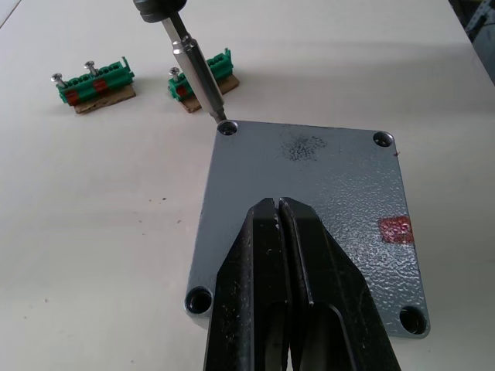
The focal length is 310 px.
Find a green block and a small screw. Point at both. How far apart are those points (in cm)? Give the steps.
Green block: pixel (87, 86), depth ≈ 20.0 cm
Small screw: pixel (174, 73), depth ≈ 19.0 cm
Offset in the image plane ≈ 6.1 cm
Depth offset = 20.0 - 19.0 = 1.0 cm
Total distance = sqrt(offset in the image plane^2 + depth offset^2) = sqrt(6.1^2 + 1.0^2) = 6.2 cm
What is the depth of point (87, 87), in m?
0.200
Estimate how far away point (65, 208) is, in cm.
16.8
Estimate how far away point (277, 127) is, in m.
0.124
